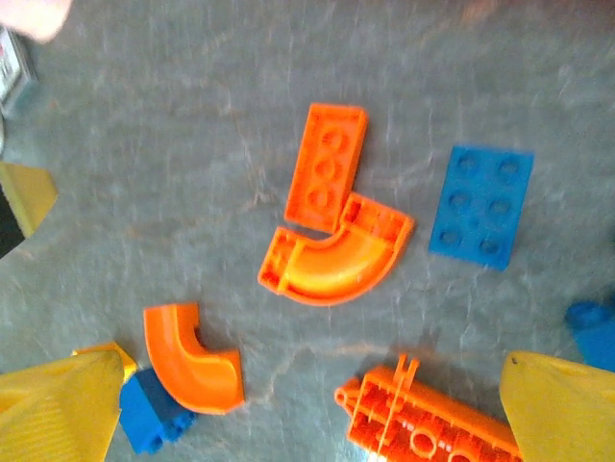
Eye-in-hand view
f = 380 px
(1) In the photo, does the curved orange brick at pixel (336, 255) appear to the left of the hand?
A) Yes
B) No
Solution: B
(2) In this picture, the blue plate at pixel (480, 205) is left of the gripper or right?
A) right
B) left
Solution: A
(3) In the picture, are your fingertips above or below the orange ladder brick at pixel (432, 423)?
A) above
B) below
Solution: A
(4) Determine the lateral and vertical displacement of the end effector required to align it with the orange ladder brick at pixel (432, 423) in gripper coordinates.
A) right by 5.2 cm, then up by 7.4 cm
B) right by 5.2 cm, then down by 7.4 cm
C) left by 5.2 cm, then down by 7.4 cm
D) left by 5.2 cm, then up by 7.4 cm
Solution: B
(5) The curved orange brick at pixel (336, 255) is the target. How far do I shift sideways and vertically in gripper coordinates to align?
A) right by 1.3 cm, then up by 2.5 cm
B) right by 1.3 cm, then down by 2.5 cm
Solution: B
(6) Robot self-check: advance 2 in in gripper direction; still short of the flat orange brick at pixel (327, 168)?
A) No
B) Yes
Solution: B
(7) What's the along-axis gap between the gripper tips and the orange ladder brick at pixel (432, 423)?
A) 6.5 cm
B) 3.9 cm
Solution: B
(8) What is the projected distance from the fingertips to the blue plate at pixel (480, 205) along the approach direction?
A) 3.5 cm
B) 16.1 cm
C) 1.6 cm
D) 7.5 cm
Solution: D
